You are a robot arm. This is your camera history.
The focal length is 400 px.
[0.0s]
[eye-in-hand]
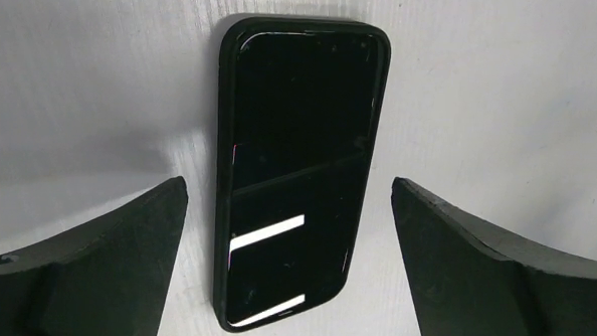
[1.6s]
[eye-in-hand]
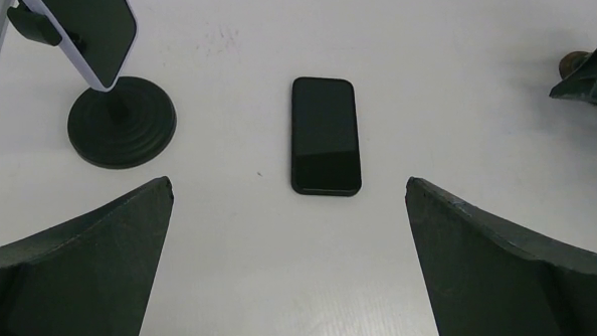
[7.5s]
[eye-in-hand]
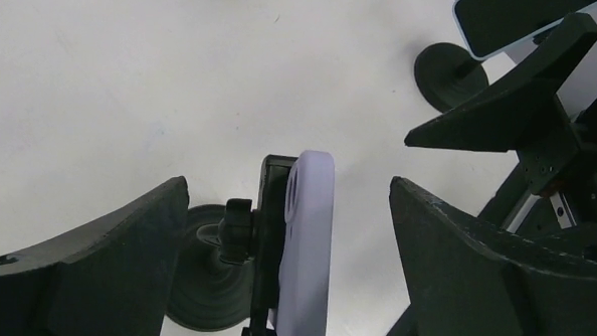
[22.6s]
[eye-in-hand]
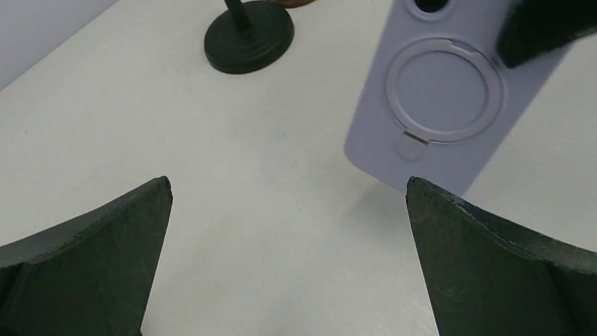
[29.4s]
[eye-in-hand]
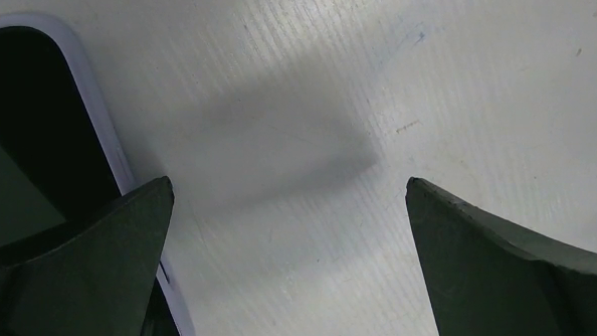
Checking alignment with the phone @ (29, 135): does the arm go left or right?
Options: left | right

left

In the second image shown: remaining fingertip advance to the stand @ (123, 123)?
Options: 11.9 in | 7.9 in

7.9 in

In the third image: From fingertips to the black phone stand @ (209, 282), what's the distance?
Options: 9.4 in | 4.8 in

9.4 in

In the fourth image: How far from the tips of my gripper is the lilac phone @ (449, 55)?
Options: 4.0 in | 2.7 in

4.0 in

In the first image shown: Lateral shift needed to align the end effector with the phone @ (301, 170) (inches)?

Right by 0.2 in.

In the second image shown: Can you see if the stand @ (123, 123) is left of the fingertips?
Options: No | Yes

Yes

